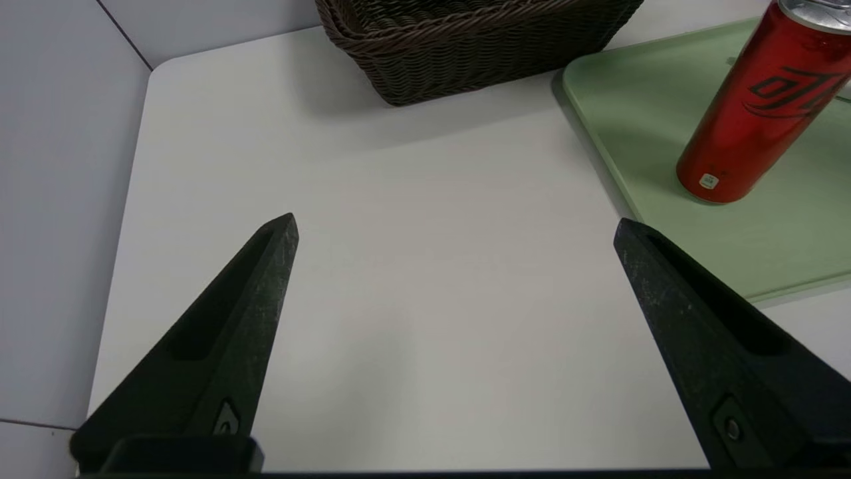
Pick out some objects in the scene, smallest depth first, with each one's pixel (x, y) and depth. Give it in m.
- red soda can: [798, 58], 0.225 m
- brown wicker basket: [410, 51], 0.338 m
- green tray: [640, 106], 0.392 m

